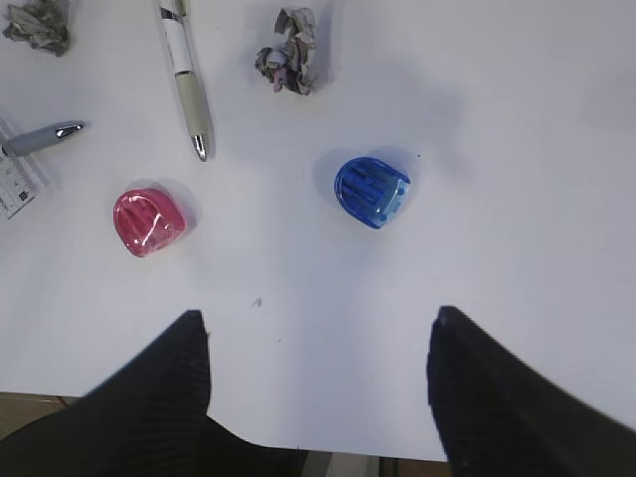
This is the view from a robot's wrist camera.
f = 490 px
Is the gripper's aim off the blue pencil sharpener by no more than 1.8 centimeters? (yes/no) No.
Whether the small paper scrap at (283,64) is to the gripper's right. (yes/no) No.
Would a 29 centimeters advance of the TCP along its approach vector fall short of the blue pencil sharpener? (yes/no) No.
In this wrist-cam shot, is the white pen at (193,101) on the left or the right side of the fingers? Left.
Is it an upward or downward move in the gripper's image to point at the white pen at (193,101)? Up.
